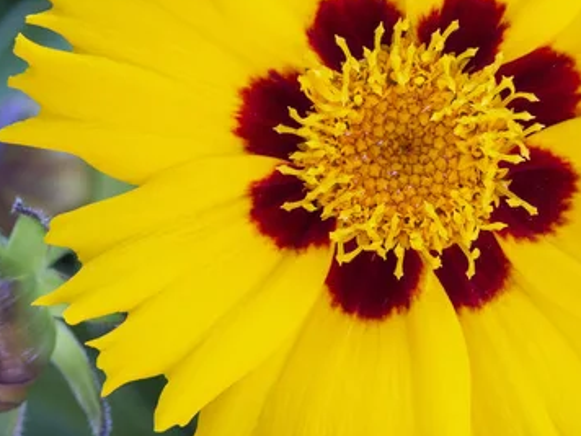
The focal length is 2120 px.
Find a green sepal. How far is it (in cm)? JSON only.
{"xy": [82, 381], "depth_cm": 13.4}
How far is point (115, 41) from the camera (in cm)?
12.3
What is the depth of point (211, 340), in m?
0.124
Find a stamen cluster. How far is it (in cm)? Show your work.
Position in the image: (408, 147)
Edge pixels: (281, 170), (532, 121)
Size in pixels = sqrt((532 - 281)^2 + (170 - 121)^2) = 256 px
Real size: about 1.6 cm
Distance from the camera = focal length * real size / size in pixels = 2120 * 1.6 / 256 = 13.2 cm
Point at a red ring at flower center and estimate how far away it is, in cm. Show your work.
Position in the image: (403, 149)
Edge pixels: (283, 247), (547, 48)
Size in pixels = sqrt((547 - 283)^2 + (247 - 48)^2) = 331 px
Real size: about 2.1 cm
Distance from the camera = focal length * real size / size in pixels = 2120 * 2.1 / 331 = 13.5 cm
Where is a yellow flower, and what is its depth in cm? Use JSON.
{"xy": [413, 151], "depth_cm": 13.5}
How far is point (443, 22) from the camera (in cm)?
13.2
